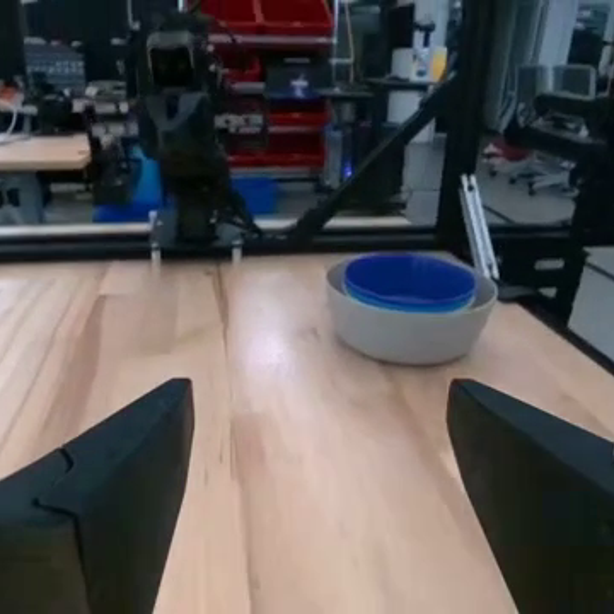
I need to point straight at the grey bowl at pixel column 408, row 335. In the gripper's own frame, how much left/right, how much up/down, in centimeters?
You'd move 10.2 cm to the right and 12.3 cm down.
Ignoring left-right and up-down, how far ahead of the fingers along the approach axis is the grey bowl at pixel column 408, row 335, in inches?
Roughly 13.2 in.
